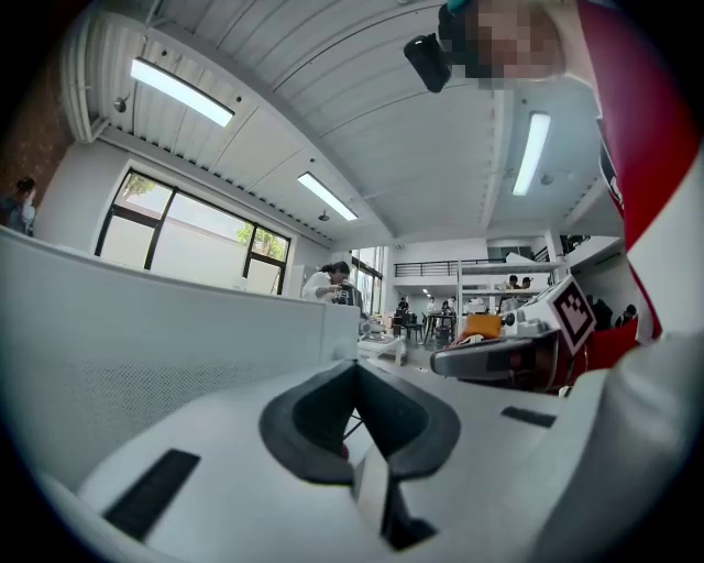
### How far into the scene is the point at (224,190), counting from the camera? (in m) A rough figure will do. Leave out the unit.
2.2

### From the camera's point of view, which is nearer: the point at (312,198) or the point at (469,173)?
point at (469,173)

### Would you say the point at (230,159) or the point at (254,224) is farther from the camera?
point at (254,224)

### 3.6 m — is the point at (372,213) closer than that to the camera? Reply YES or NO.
YES

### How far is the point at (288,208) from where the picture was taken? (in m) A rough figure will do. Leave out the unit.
3.1

